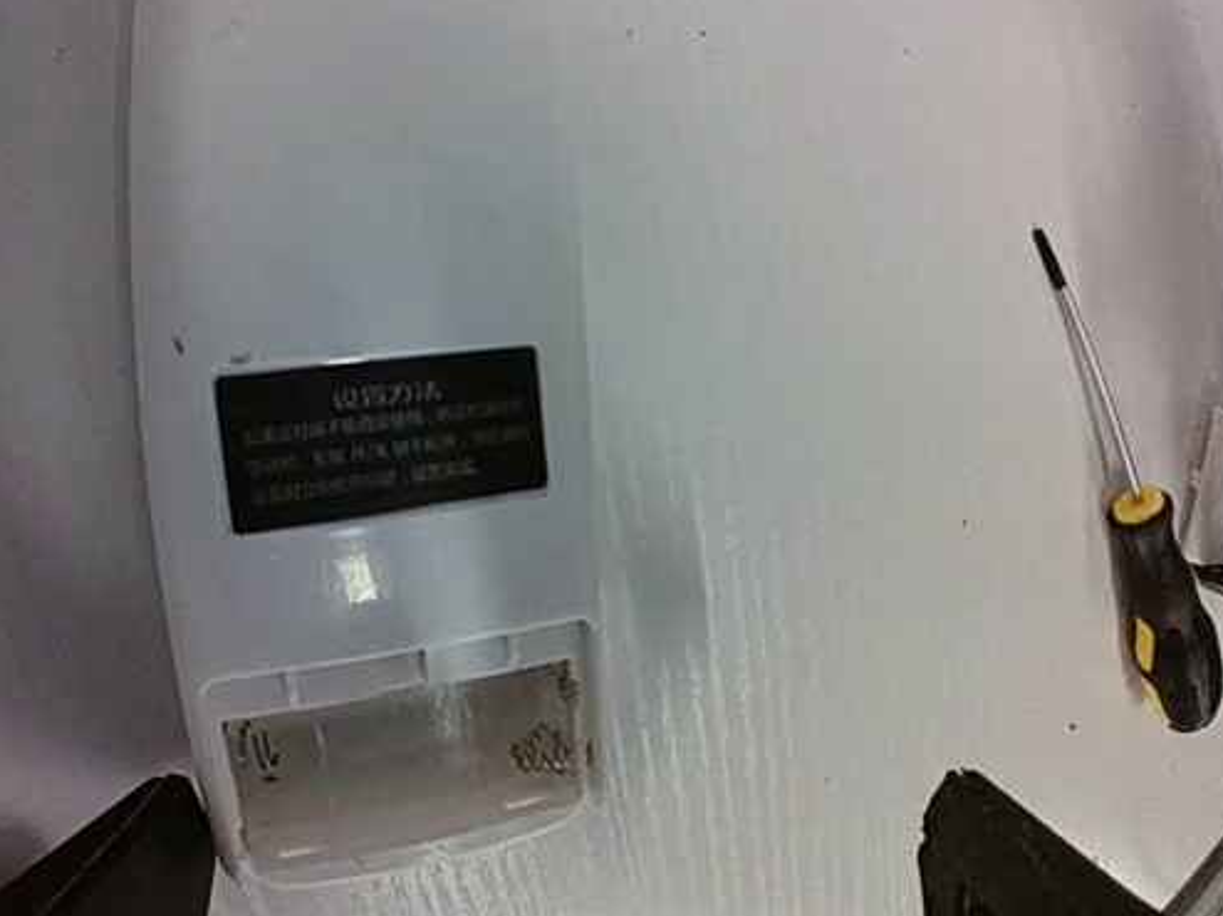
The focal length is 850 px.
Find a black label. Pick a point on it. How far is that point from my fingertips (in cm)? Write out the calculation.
Where the fingertips would meet: at (561, 842), depth ≈ 9.3 cm
Black label: at (384, 434), depth ≈ 9.3 cm
Forward = object depth − fingertip depth = 9.3 − 9.3 = 0.0 cm
Right of the fingertips ≈ -2.0 cm
Down from the fingertips ≈ -5.0 cm
Straight-line distance = √(forward² + right² + down²) = √(0.0² + (-2.0)² + (-5.0)²) = 5.4 cm
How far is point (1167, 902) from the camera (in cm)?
25.0
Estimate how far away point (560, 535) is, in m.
0.105
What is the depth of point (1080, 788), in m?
0.195
